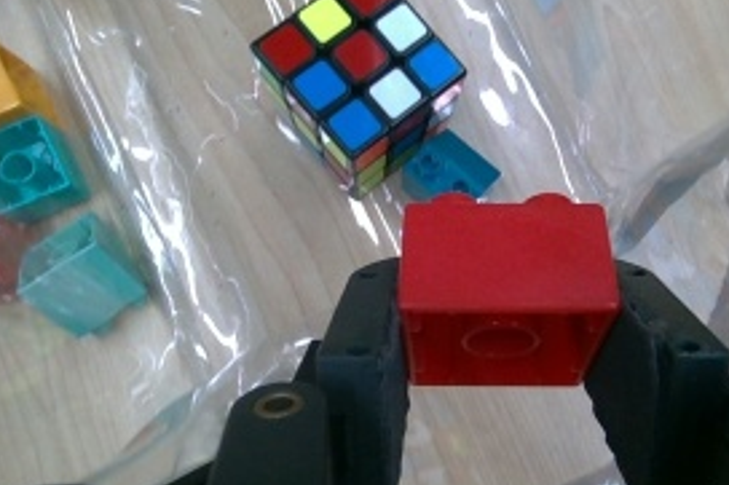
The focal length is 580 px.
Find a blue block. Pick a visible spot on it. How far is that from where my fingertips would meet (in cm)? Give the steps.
Where the fingertips would meet: at (495, 307), depth ~ 11.2 cm
Blue block: at (81, 282), depth ~ 21.7 cm
Ahead = object depth - fingertip depth = 21.7 - 11.2 = 10.5 cm
Right of the fingertips ~ -14.7 cm
Down from the fingertips ~ -0.2 cm
Straight-line distance = sqrt(ahead**2 + right**2 + down**2) = sqrt(10.5**2 + (-14.7)**2 + (-0.2)**2) = 18.1 cm
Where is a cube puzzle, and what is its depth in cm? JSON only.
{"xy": [360, 73], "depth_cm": 20.6}
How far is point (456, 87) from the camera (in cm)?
22.1
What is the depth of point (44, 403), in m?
0.233
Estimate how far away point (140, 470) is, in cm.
23.5
